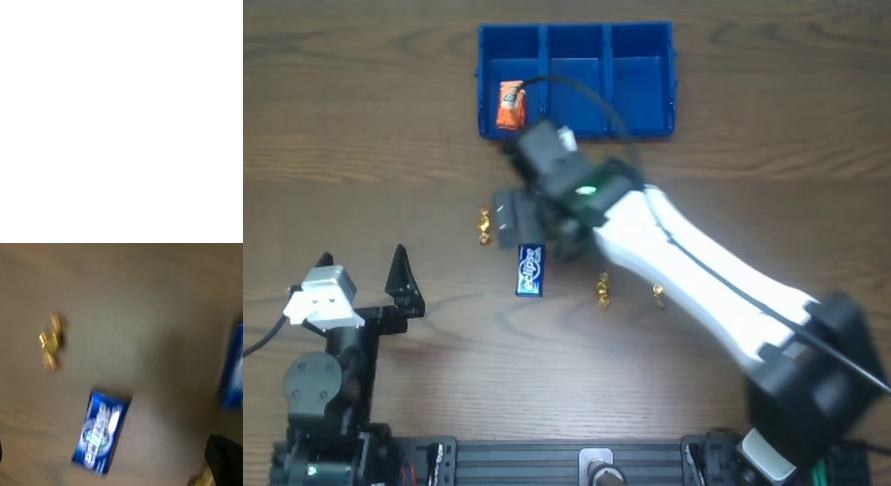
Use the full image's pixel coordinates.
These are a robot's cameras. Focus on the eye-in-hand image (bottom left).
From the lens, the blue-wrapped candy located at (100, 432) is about 0.20 m away.
